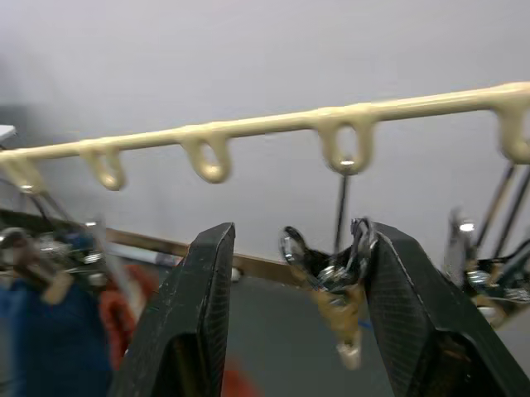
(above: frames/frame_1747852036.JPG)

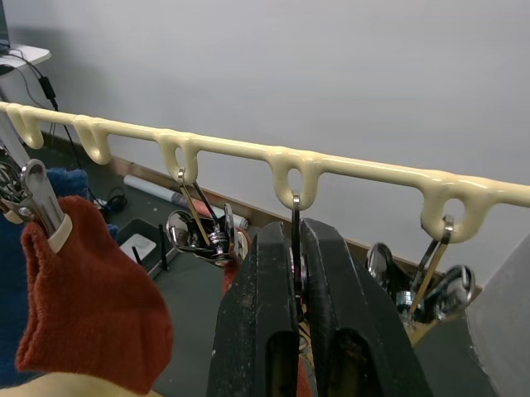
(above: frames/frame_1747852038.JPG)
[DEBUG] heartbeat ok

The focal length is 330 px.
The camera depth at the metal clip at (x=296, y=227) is 11 cm.
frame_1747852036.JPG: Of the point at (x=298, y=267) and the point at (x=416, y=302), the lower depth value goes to the point at (x=416, y=302).
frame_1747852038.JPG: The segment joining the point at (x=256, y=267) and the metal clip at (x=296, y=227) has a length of 3 cm.
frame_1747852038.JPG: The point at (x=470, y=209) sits 10 cm from the camera.
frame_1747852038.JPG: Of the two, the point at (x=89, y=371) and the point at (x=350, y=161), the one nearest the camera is the point at (x=350, y=161).
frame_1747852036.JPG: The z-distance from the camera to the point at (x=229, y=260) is 10 cm.
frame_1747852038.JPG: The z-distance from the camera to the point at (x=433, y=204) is 10 cm.
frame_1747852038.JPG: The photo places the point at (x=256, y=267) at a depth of 7 cm.
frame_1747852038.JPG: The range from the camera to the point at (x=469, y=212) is 10 cm.
